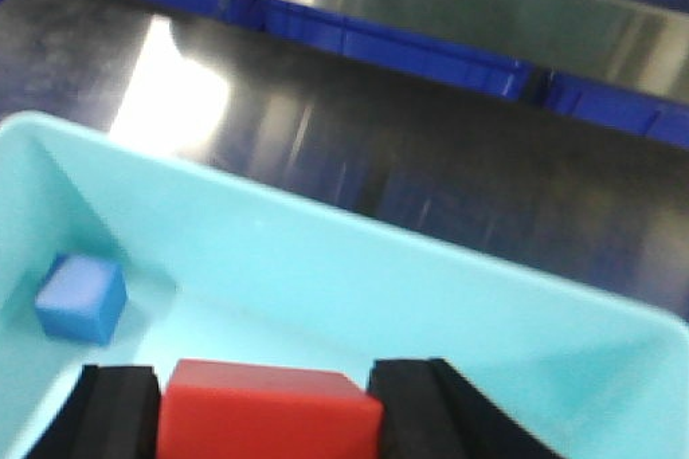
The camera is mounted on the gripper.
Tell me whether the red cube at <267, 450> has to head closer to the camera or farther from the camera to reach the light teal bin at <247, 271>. Farther
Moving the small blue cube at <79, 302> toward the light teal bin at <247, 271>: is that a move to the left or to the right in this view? Right
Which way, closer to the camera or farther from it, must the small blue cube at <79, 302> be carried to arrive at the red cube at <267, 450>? Closer
